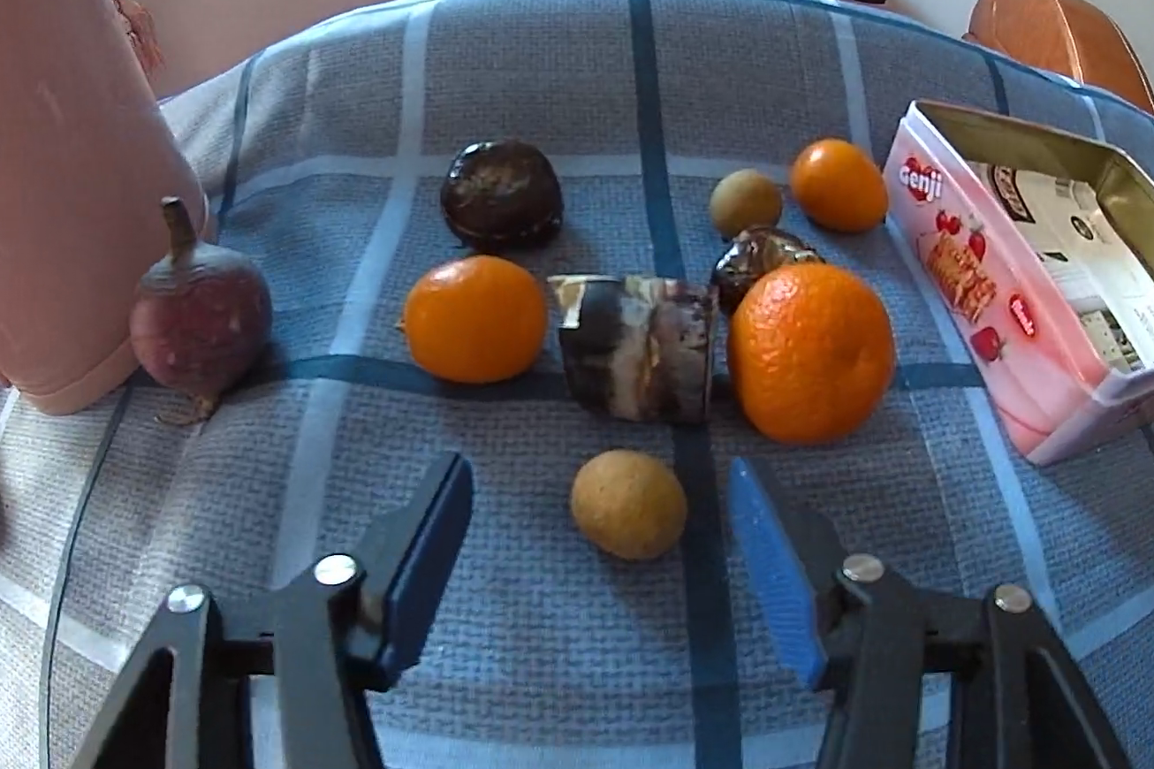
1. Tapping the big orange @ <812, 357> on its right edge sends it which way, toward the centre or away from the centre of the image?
Toward the centre
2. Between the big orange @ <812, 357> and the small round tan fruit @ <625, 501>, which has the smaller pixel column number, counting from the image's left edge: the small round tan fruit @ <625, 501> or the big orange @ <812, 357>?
The small round tan fruit
